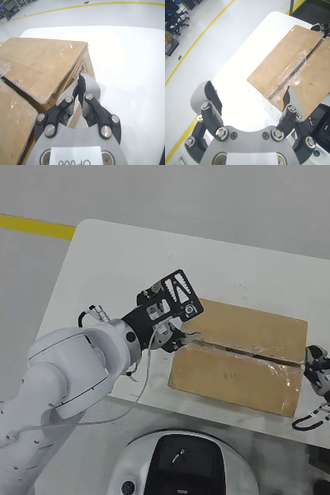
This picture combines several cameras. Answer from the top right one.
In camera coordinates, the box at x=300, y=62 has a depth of 10 in.
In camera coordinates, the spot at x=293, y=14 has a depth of 26 in.
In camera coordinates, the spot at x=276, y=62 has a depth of 11 in.
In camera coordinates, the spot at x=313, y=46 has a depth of 10 in.
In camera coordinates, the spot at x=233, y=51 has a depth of 53 in.
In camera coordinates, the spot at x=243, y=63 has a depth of 20 in.
